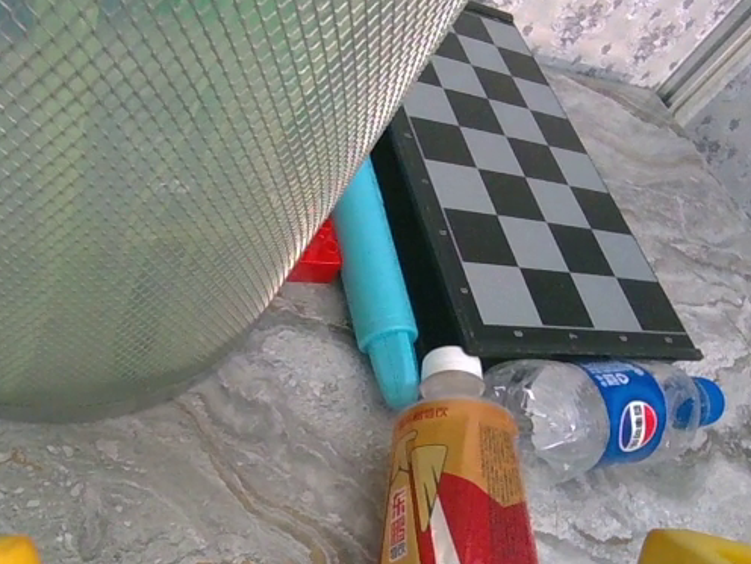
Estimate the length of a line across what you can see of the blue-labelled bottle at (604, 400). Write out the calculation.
Physical size ≈ 5.4 cm
Edges: (604, 361), (604, 466)
Apparent size = 466 − 361 = 105 px
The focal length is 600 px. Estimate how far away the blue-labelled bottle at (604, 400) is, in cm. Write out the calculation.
Distance from the camera = focal length × physical size ÷ apparent size = 600 × 5.4 ÷ 105 = 30.9 cm
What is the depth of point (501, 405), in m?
0.28
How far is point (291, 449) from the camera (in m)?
0.28
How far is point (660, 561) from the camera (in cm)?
8.7
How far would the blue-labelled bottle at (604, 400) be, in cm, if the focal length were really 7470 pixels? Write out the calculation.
Distance from the camera = focal length × physical size ÷ apparent size = 7470 × 5.4 ÷ 105 = 384.2 cm
